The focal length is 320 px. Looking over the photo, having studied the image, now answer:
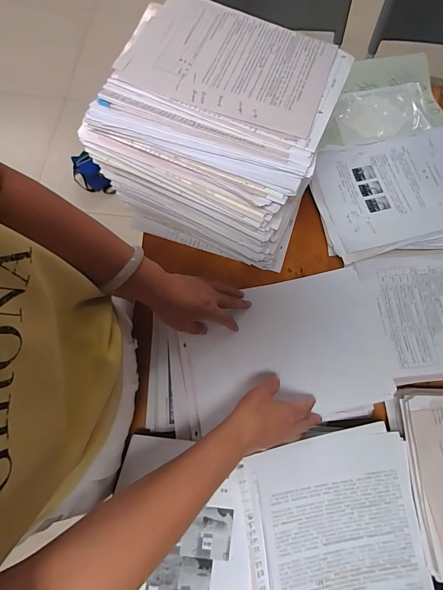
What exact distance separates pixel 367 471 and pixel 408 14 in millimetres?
1303

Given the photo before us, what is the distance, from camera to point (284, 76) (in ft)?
1.43

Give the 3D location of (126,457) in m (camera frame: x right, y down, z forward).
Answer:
(-0.131, 0.227, 0.485)

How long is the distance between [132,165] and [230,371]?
0.34 metres

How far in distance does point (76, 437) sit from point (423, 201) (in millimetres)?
664

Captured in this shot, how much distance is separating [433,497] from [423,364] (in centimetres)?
19.3

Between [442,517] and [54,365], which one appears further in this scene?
[442,517]

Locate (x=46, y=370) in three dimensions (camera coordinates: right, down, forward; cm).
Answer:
(-14.9, 6.3, 29.5)

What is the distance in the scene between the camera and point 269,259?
0.55m

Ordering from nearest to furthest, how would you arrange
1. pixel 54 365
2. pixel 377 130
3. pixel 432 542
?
pixel 54 365 → pixel 432 542 → pixel 377 130

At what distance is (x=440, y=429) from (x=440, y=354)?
0.471ft

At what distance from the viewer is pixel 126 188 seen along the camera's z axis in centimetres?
54.2

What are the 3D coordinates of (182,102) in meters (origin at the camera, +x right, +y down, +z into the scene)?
(-0.050, -0.262, 0.418)

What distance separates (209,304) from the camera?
452 mm

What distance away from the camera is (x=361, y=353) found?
1.700 ft

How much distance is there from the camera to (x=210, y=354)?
1.718 ft

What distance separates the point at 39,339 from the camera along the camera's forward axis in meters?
0.29

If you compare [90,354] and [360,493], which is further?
[360,493]

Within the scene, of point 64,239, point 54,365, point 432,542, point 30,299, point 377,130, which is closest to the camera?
point 30,299

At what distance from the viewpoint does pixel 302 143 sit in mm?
401

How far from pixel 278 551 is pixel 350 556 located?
96 mm

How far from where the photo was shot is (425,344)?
54.0 centimetres

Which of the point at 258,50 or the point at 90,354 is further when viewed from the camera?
the point at 258,50
